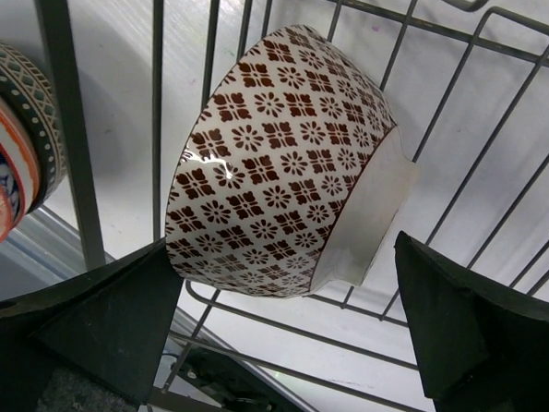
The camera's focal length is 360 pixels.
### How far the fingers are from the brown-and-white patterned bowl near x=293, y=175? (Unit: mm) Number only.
53

